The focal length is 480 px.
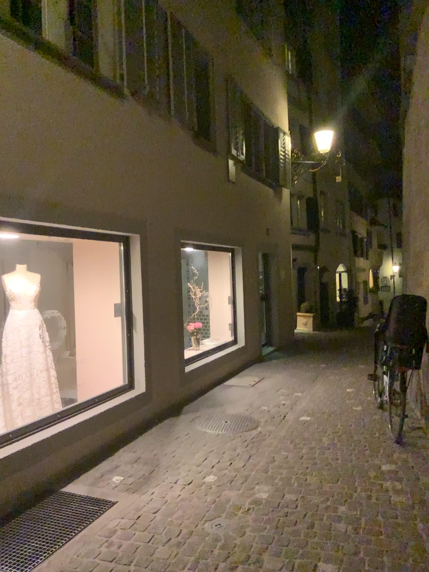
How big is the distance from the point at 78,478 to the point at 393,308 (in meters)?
2.99

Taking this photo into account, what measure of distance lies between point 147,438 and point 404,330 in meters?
2.58

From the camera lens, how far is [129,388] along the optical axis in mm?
4965

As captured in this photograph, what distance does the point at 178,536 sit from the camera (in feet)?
9.55

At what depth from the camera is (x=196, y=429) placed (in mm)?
4859

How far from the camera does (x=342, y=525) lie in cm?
291

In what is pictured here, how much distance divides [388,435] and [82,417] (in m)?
2.70

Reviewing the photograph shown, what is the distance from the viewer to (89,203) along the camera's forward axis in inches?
170

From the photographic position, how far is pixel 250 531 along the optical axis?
291 centimetres

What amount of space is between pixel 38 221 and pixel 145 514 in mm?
2282

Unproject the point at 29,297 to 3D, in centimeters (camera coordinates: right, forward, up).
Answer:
(-181, 468, -17)

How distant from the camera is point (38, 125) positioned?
3709 millimetres

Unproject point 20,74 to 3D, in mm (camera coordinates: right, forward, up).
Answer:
(-1434, 3529, 1527)

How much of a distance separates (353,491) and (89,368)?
2632 millimetres

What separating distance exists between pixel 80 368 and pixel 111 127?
2.37 m

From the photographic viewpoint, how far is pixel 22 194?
11.6ft

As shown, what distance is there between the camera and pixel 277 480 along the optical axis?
3.58 m

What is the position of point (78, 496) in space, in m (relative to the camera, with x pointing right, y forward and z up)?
(-0.98, 3.46, -1.57)
